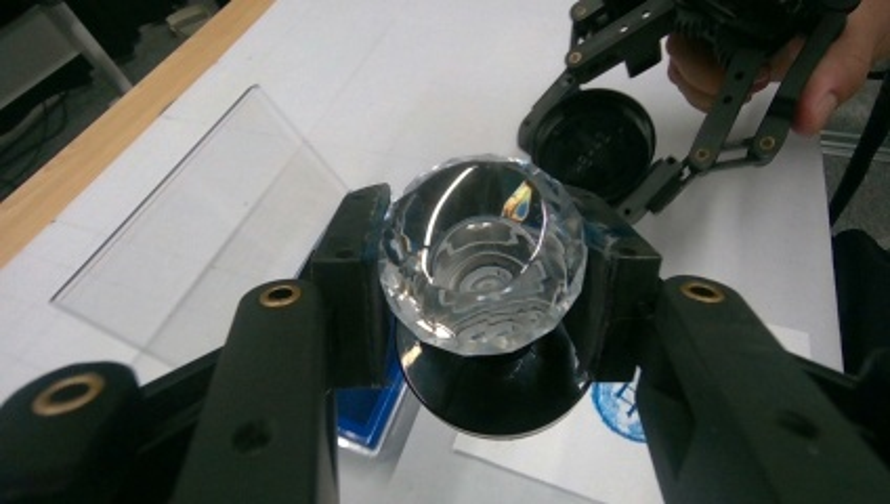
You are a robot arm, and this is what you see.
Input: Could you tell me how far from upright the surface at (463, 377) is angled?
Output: ~65°.
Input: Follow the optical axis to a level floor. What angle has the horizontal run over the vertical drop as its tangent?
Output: ~36°.
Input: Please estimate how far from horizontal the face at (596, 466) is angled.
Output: ~1°.
